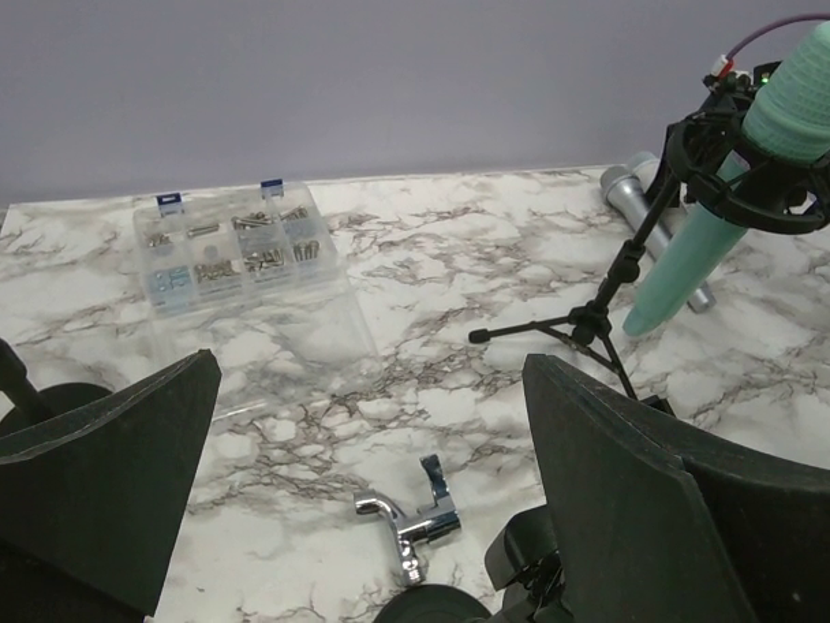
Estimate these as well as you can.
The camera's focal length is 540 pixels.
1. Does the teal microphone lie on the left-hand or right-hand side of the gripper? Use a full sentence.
Relative to my fingers, the teal microphone is on my right.
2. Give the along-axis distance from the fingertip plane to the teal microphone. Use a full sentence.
The forward offset of the teal microphone from the gripper's fingertips along the tool axis is 15.2 cm.
